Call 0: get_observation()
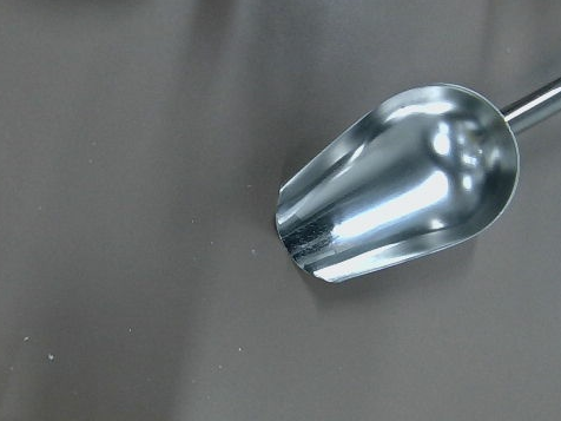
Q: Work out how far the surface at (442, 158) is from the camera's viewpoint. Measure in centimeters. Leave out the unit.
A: 34.8
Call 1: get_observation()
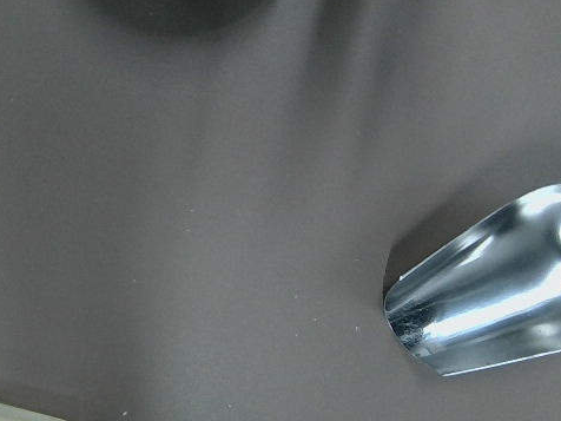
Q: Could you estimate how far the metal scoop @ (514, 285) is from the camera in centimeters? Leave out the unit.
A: 33.1
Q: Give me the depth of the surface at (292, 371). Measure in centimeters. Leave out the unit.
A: 33.9
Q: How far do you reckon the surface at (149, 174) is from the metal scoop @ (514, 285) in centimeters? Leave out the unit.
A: 22.6
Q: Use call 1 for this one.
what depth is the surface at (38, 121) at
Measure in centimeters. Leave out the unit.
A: 30.9
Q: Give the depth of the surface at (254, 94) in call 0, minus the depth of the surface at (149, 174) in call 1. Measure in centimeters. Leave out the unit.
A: 5.0
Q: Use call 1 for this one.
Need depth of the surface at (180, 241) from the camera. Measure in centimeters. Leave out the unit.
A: 32.4
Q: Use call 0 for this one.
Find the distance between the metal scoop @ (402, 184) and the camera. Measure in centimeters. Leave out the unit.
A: 34.7
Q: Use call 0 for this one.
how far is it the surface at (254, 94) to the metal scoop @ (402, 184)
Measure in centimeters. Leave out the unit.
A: 11.5
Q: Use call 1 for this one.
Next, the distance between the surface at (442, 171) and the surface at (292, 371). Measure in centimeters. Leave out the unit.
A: 15.5
